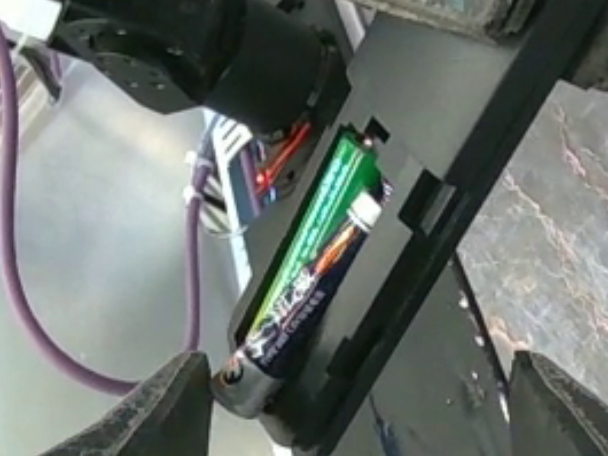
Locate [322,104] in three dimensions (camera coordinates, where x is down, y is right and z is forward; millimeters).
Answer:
(-63, 10, 461)

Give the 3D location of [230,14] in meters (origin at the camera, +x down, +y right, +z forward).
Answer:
(-0.100, -0.034, 0.427)

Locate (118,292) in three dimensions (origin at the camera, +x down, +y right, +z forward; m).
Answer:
(0.042, -0.120, 0.592)

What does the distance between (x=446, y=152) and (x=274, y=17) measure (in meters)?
0.340

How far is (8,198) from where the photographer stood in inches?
15.58

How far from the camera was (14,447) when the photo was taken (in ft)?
2.074

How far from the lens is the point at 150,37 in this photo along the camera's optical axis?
39.0 cm

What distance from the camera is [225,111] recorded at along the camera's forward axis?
1.495 feet

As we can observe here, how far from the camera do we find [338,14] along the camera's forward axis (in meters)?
0.483

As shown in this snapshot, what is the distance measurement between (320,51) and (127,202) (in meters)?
0.216

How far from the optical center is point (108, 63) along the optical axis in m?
0.396

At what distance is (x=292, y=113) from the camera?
46.2 centimetres

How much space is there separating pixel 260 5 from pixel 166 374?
0.337m

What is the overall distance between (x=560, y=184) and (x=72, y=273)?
40.5 centimetres

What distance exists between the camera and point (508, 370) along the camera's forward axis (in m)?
0.338

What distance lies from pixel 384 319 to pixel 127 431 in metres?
0.045

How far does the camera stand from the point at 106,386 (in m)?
0.389

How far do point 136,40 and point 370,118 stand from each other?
0.270 meters
